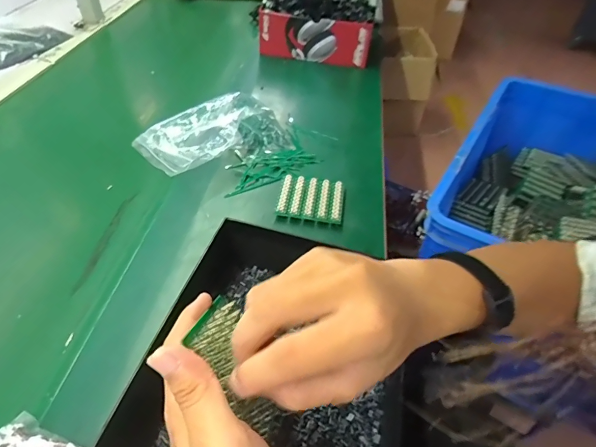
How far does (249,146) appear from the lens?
0.63 m

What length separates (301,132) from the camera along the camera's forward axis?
2.141ft

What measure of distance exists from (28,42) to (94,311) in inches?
29.37

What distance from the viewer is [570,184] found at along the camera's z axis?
2.865ft

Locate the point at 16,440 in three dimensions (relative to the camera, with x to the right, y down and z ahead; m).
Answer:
(-0.212, 0.162, 0.288)

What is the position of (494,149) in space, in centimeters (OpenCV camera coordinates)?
(51.1, -19.2, 103.7)

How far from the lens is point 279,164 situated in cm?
59.4

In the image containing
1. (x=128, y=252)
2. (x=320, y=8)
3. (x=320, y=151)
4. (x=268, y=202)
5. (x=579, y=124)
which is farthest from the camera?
(x=579, y=124)

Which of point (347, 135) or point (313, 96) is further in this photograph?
point (313, 96)

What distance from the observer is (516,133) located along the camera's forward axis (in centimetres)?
101.9

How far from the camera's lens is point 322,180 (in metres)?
0.56

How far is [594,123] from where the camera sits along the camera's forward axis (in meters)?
0.98

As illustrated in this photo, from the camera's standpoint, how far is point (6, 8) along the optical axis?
100.3cm

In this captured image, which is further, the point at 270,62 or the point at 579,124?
the point at 579,124

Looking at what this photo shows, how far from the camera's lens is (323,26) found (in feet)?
2.68

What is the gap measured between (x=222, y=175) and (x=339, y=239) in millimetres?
203

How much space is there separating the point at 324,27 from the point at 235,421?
2.670 feet

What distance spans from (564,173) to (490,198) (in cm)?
16.9

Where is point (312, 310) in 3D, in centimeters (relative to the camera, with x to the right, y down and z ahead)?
(0.6, 4.1, 18.5)

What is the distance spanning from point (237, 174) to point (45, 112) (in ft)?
1.79

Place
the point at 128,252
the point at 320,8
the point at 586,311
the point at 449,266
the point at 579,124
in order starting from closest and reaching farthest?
1. the point at 449,266
2. the point at 586,311
3. the point at 128,252
4. the point at 320,8
5. the point at 579,124

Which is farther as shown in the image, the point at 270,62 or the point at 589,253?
the point at 270,62

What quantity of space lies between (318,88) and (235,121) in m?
0.34
